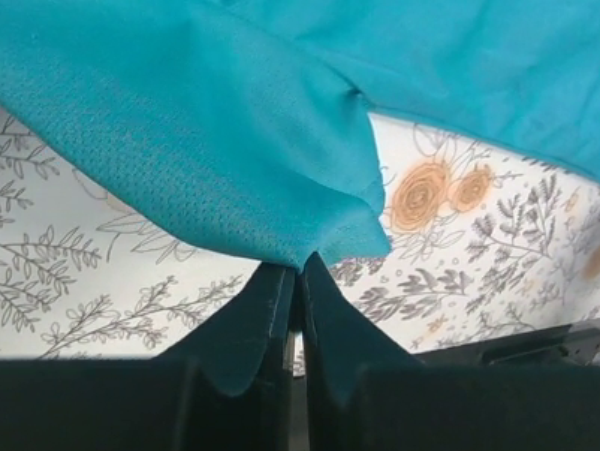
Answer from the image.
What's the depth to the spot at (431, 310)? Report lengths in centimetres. 36.2 centimetres
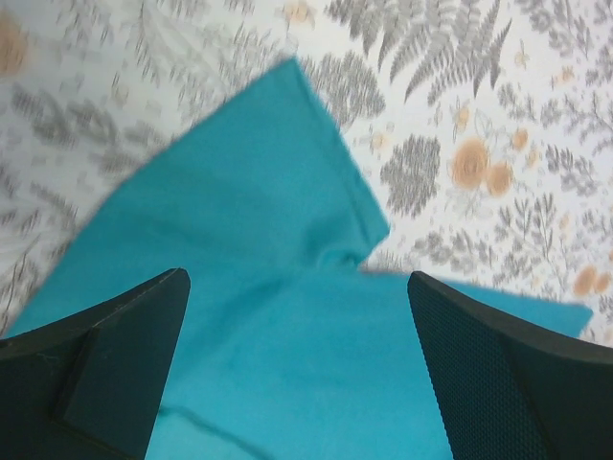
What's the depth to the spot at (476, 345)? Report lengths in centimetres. 9.3 centimetres
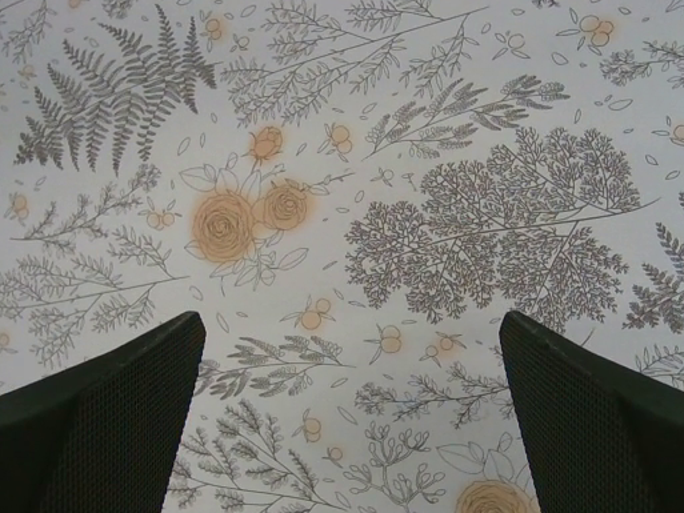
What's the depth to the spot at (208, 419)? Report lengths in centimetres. 31.4 centimetres
